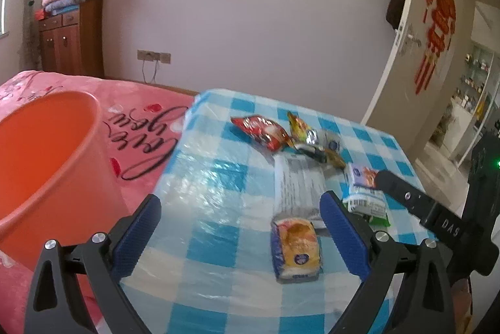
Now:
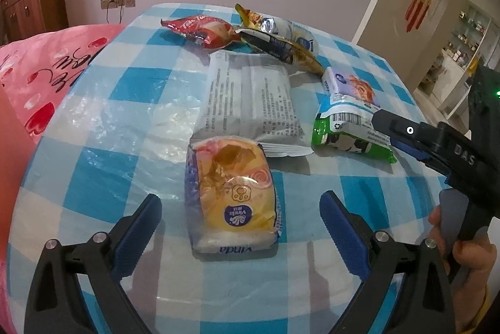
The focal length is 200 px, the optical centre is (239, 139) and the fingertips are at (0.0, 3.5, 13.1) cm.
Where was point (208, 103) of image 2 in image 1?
[281, 197]
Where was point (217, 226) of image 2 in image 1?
[291, 265]
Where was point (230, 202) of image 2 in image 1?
[297, 252]
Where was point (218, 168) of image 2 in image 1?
[290, 235]
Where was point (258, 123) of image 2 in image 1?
[309, 209]
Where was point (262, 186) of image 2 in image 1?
[313, 244]
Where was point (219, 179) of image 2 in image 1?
[291, 241]
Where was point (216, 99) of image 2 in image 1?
[285, 194]
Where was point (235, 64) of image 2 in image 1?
[293, 168]
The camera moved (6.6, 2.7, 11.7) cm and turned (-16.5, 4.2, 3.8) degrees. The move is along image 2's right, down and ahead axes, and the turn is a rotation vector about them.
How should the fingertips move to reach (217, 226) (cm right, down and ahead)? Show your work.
Match in image 1: (291, 265)
Lens distortion: too large to triangulate
Depth by eye: about 11.3 cm
Right of the camera: about -1.4 cm
Down from the camera: about 5.3 cm
From the fingertips = (right, down, depth) - fingertips = (-1.4, 5.3, 11.3) - (0.0, 3.5, 13.1) = (-1.4, 1.8, -1.8) cm
Between the fingers? maybe
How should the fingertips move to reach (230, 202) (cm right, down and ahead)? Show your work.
Match in image 1: (297, 252)
Lens distortion: too large to triangulate
Depth by eye: about 12.1 cm
Right of the camera: about -0.6 cm
Down from the camera: about 4.0 cm
From the fingertips = (right, down, depth) - fingertips = (-0.6, 4.0, 12.1) - (0.0, 3.5, 13.1) = (-0.6, 0.5, -1.0) cm
Between the fingers? yes
